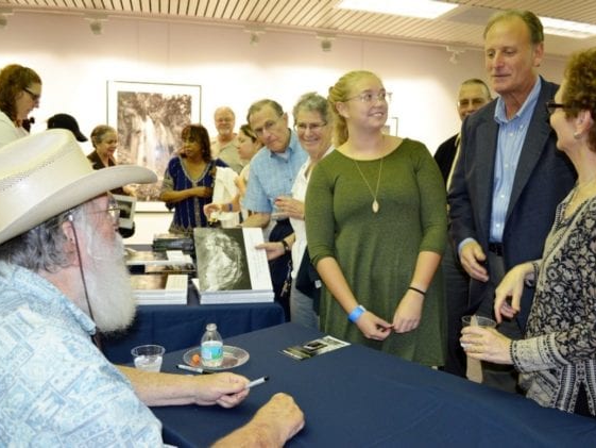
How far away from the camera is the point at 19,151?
1.18 meters

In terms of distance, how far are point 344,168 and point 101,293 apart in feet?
4.31

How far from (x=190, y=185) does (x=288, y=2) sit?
106 inches

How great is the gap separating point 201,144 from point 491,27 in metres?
2.61

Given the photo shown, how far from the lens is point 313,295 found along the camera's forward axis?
8.45ft

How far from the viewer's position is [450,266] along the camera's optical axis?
10.3 ft

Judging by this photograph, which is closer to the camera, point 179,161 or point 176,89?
point 179,161

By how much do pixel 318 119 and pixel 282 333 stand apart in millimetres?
1268

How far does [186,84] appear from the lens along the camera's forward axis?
6.92m

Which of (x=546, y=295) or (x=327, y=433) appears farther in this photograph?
(x=546, y=295)

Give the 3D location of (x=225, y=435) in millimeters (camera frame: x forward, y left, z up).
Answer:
(1220, 164, -479)

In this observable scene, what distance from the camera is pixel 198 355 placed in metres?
1.67

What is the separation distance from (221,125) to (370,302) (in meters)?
3.82

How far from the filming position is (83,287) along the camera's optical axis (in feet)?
3.86

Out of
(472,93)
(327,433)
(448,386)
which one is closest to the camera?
(327,433)

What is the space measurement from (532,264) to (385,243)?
62 cm

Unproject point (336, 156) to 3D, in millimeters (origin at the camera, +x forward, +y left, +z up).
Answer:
(2340, -166, 291)

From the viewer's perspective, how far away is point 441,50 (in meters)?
8.16

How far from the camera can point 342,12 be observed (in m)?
6.27

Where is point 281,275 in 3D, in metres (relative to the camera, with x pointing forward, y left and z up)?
(3.00, 0.09, -0.28)

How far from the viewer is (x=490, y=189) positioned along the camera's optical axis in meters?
2.23

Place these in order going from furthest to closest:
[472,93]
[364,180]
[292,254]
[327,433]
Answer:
[472,93] > [292,254] > [364,180] > [327,433]

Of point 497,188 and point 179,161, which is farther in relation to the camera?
point 179,161
